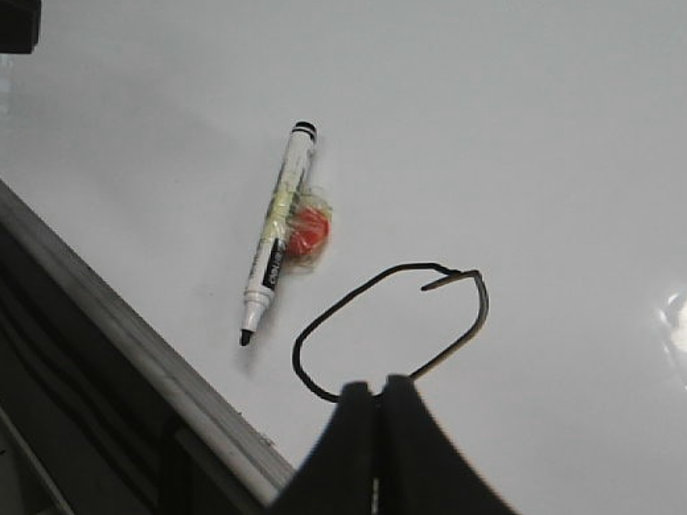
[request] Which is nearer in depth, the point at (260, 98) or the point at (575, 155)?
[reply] the point at (575, 155)
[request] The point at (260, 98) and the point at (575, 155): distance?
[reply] 20.5cm
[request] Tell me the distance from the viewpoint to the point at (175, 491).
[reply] 51.1cm
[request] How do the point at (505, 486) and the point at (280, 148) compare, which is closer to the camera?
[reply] the point at (505, 486)
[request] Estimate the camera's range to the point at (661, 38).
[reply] 33.1cm
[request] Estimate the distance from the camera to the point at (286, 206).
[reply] 34.5cm
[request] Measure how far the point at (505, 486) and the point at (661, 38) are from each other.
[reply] 24.0cm
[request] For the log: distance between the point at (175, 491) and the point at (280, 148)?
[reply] 28.7cm
